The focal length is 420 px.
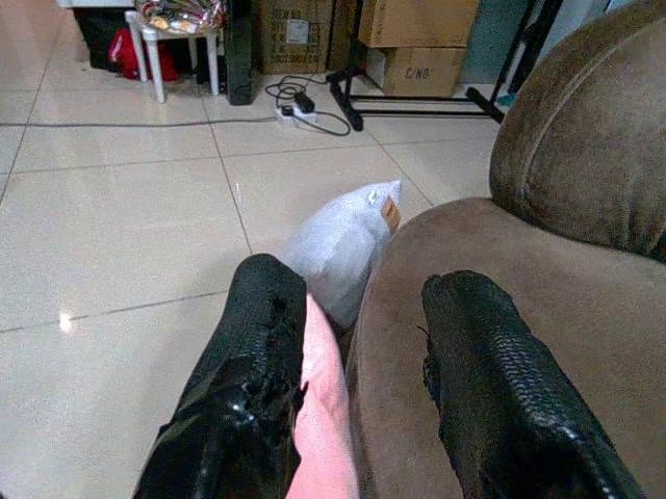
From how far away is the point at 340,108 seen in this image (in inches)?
62.46

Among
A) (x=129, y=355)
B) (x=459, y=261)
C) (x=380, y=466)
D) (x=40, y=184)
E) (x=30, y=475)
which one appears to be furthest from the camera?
(x=40, y=184)

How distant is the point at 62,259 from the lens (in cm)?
90.8

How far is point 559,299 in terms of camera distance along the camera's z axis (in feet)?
1.42

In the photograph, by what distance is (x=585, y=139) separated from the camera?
485mm

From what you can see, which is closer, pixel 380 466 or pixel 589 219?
pixel 380 466

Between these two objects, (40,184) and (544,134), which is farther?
(40,184)

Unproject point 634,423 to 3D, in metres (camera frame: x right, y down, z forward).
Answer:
(0.237, 0.141, 0.333)

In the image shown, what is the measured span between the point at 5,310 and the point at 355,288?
0.73 m

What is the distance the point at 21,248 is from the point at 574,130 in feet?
3.50

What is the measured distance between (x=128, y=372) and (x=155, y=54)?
1.07 metres

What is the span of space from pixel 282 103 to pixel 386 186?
3.517ft

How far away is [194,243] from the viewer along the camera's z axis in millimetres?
981

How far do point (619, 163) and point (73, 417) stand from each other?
85.8 cm

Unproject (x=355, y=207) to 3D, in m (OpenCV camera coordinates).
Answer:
(0.028, -0.051, 0.563)

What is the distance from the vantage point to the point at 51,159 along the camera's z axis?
1.16 metres

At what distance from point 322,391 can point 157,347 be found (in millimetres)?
509

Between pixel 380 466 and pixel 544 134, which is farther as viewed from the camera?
pixel 544 134

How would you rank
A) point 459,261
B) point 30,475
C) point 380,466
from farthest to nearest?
1. point 30,475
2. point 459,261
3. point 380,466

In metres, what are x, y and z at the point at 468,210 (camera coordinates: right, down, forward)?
(0.183, -0.048, 0.573)

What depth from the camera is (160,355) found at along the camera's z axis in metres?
0.77

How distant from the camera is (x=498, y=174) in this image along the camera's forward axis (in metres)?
0.57

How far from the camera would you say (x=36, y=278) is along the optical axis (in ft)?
2.84
